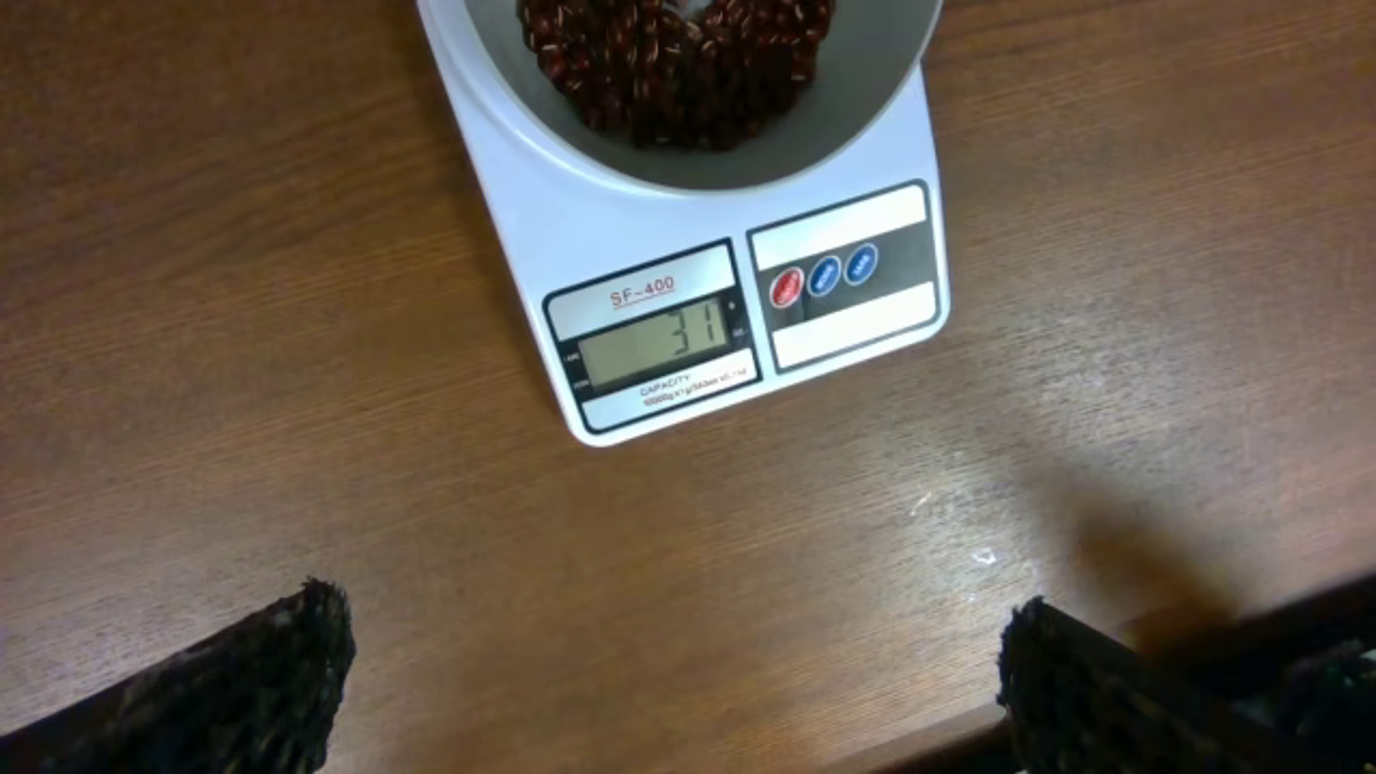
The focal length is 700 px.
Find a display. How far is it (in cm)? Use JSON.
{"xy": [676, 334], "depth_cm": 24.9}
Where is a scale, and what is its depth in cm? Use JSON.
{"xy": [727, 271], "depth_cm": 24.5}
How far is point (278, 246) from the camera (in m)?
0.236
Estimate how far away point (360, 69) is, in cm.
22.7
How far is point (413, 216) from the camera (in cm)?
24.1
